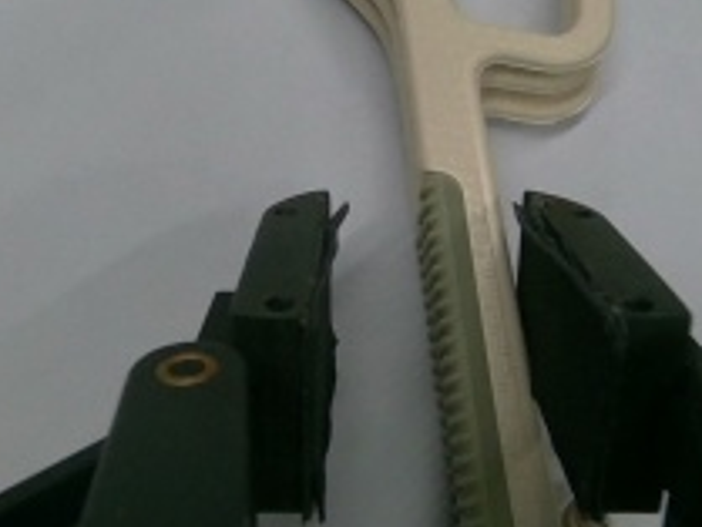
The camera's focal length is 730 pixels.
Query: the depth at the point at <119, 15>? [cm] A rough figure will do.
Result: 13 cm.
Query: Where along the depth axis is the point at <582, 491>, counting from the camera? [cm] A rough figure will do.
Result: 8 cm.
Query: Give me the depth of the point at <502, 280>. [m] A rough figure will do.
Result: 0.09 m.
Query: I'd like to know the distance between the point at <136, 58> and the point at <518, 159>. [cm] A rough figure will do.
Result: 7 cm.
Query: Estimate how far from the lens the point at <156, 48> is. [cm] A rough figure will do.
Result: 13 cm.
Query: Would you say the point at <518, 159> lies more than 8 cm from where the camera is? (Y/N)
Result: Y.
